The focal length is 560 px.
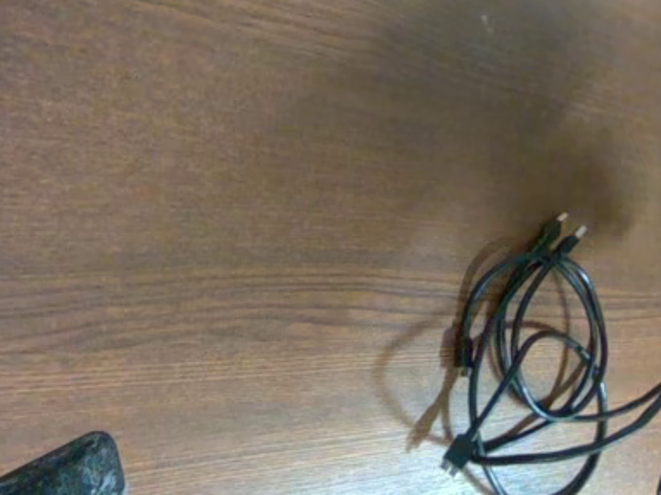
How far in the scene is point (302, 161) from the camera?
339mm

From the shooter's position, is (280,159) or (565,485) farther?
(565,485)

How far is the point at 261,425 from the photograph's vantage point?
320 mm

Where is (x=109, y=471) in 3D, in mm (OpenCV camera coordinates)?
(-35, 36, 94)

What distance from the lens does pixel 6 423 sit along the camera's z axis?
270 millimetres

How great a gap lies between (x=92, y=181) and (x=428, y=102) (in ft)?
0.703

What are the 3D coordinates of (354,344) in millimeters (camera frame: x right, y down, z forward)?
(16, 60, 347)

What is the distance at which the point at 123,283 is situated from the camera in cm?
29.4

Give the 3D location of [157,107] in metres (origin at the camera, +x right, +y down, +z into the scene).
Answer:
(-0.088, -0.072, 0.305)

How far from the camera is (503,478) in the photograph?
39.5 cm

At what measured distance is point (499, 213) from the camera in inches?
15.90

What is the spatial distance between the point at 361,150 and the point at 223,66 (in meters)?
0.094

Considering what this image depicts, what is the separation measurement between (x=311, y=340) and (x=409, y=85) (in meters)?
0.180

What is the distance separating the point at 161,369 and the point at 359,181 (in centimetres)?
15.9

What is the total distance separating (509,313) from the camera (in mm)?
405

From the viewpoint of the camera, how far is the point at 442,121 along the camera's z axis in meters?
0.385

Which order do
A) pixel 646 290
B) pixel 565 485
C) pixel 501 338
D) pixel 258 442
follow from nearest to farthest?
1. pixel 258 442
2. pixel 501 338
3. pixel 565 485
4. pixel 646 290

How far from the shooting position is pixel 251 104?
32.7 centimetres

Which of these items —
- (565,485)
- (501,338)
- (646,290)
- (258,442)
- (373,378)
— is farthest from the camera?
(646,290)

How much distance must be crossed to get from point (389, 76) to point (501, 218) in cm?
13.0

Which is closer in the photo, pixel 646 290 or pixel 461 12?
pixel 461 12

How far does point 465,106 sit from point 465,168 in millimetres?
44

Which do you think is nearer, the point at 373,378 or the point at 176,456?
the point at 176,456
